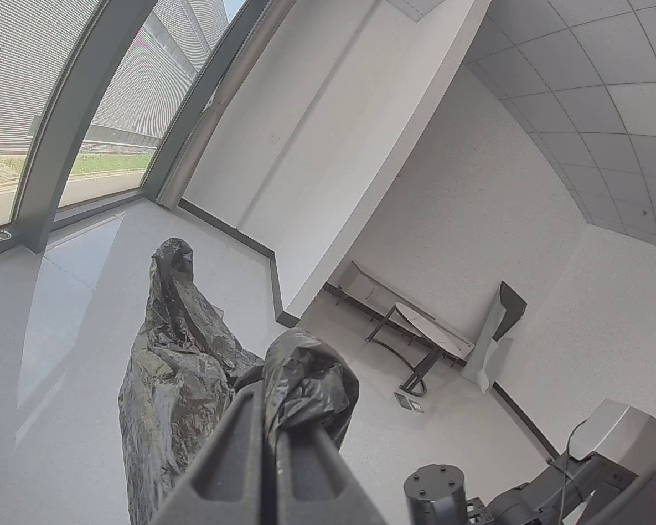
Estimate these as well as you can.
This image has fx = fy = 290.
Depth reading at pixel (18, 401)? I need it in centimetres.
41.2 cm
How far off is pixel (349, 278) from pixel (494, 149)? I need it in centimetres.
221.4 cm
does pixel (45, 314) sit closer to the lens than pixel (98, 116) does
yes
